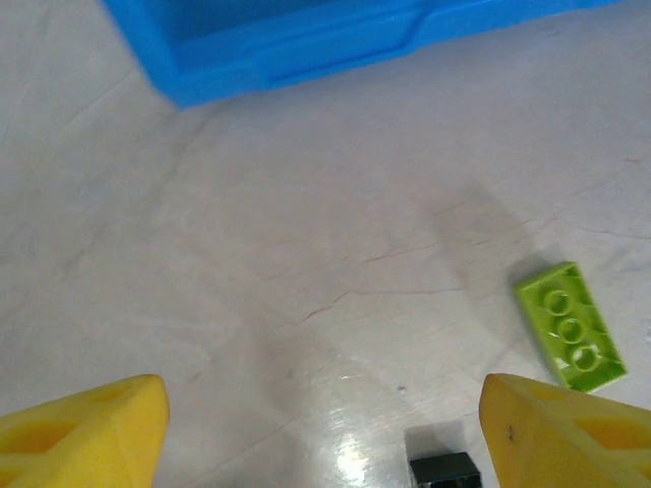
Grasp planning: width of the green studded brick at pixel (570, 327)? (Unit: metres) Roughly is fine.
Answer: approx. 0.03 m
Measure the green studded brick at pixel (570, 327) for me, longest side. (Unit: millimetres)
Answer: approx. 66 mm
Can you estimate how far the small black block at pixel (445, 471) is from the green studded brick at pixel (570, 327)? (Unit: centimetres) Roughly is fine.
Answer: approx. 10 cm
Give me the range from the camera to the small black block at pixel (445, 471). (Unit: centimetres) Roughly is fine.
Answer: approx. 20 cm
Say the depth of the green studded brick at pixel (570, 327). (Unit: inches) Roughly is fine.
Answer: approx. 8 in
